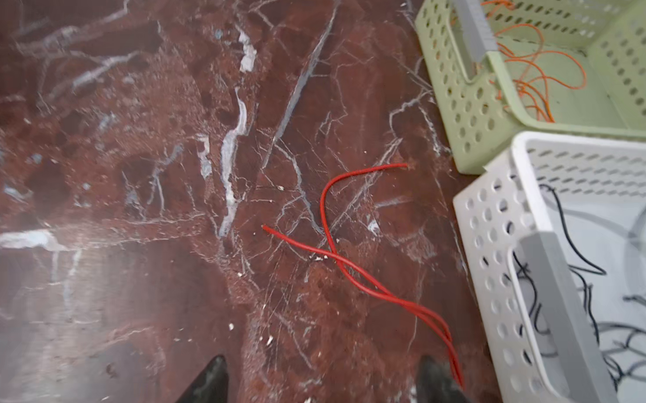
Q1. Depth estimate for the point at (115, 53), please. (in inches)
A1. 9.5 in

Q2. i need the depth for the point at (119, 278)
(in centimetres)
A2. 18.3 cm

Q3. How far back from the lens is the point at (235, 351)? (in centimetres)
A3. 18.3 cm

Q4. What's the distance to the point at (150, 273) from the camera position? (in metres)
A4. 0.188 m

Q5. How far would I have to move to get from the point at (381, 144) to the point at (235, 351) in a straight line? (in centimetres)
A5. 19.5 cm

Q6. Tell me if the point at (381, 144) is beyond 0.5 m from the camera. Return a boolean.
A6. false

